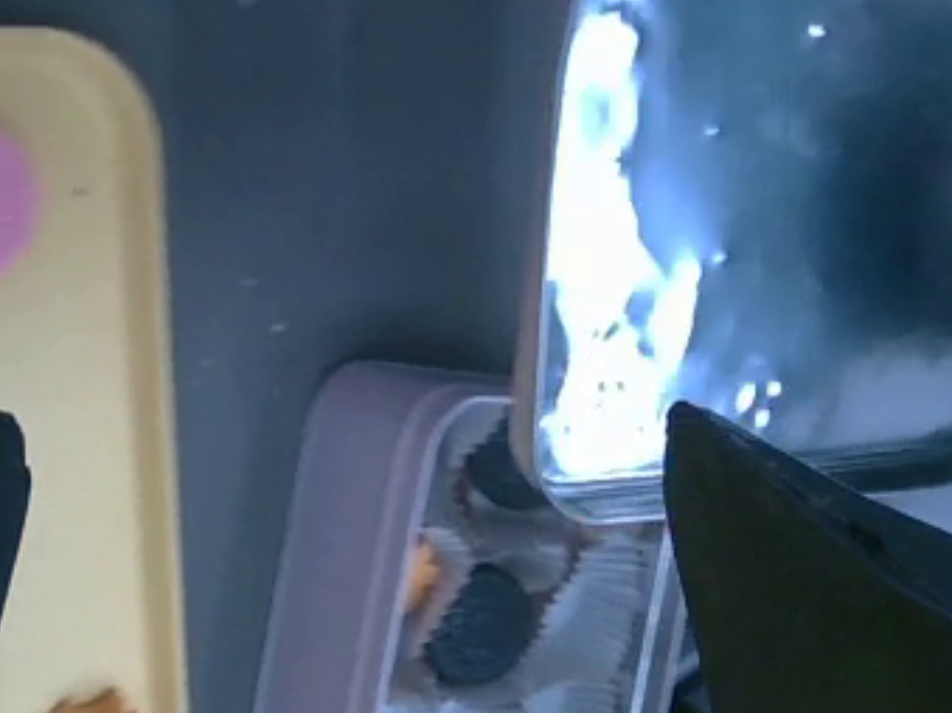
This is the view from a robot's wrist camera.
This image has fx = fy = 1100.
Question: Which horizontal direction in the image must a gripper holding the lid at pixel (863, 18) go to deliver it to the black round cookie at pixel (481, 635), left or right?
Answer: left

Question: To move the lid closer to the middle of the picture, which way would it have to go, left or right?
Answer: left

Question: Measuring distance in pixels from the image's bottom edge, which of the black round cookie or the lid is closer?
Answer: the black round cookie

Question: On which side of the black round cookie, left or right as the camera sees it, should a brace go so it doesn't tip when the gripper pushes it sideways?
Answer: right

